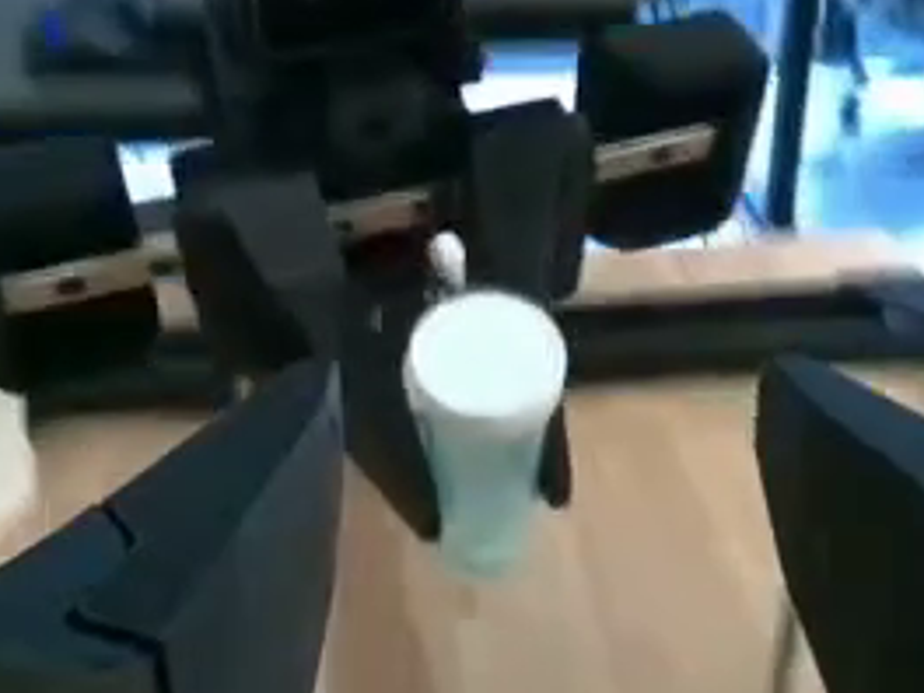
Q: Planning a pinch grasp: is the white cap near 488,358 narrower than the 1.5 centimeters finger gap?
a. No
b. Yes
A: a
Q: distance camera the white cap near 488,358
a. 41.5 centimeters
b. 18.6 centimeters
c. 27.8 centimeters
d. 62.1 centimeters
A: b
